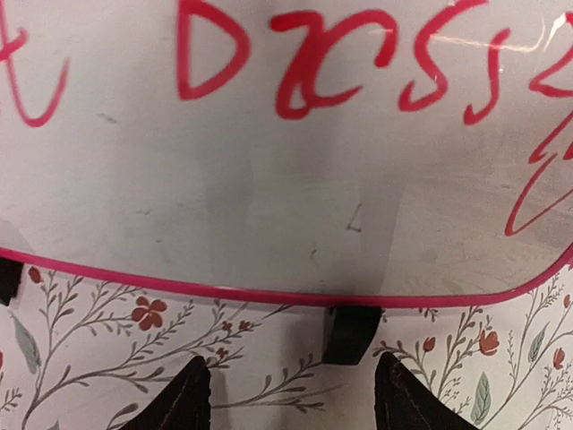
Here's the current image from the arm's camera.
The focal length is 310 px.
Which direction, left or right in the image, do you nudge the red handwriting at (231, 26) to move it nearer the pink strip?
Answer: right
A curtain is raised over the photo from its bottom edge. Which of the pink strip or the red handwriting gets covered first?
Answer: the pink strip
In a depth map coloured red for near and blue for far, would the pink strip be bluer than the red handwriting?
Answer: yes
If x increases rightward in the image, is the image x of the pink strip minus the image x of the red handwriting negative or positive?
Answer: positive
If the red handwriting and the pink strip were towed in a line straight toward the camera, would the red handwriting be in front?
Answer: yes
